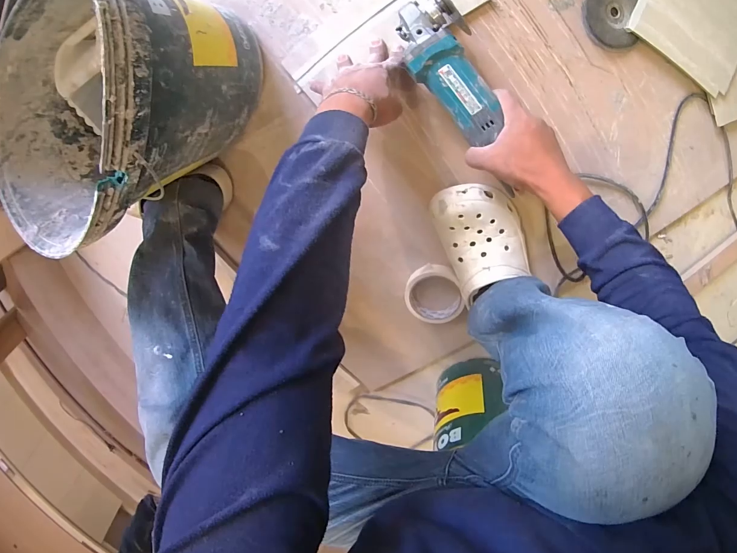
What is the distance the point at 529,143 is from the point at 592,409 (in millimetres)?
292

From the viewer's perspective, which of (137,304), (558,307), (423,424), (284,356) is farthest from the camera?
(423,424)

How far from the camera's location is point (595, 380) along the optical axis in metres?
0.159

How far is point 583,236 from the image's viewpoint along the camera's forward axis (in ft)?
1.035

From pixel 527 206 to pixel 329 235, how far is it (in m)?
0.373

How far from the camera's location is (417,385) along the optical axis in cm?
72.6

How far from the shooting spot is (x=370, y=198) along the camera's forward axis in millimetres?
548

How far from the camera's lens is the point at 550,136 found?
0.360m

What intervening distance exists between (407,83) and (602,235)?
32.0 cm

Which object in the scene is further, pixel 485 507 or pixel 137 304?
pixel 137 304

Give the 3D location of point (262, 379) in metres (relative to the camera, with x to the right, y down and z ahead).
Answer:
(-0.058, 0.055, 0.190)

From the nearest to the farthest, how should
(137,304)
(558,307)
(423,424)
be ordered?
(558,307) → (137,304) → (423,424)

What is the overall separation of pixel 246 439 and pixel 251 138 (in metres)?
0.488

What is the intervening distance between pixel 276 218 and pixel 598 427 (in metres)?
0.226

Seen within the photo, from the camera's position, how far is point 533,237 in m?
0.524

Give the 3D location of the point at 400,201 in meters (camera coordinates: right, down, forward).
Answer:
(0.045, -0.110, 0.540)

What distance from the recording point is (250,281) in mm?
219

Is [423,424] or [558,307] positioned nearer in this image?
[558,307]

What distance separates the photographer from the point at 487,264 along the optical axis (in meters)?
0.484

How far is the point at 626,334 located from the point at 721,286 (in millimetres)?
655

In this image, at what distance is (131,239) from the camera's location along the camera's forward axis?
0.470 metres

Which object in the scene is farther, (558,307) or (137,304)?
(137,304)

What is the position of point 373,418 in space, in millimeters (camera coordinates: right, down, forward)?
(4, 320, 806)
